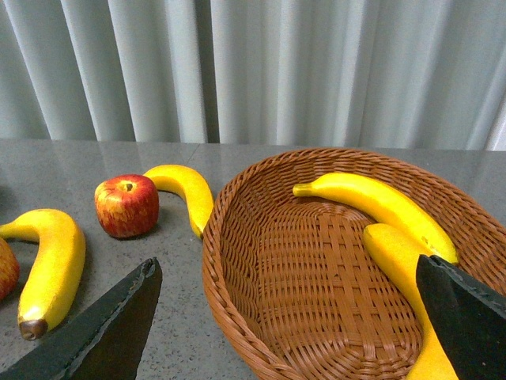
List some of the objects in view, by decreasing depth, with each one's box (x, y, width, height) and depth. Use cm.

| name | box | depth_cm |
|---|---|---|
| yellow banana | [144, 165, 69, 74] | 41.2 |
| yellow banana | [293, 173, 166, 91] | 34.6 |
| red apple | [94, 174, 65, 64] | 33.9 |
| brown wicker basket | [203, 148, 303, 231] | 29.0 |
| red apple | [0, 238, 20, 62] | 28.9 |
| yellow banana | [0, 209, 85, 131] | 25.3 |

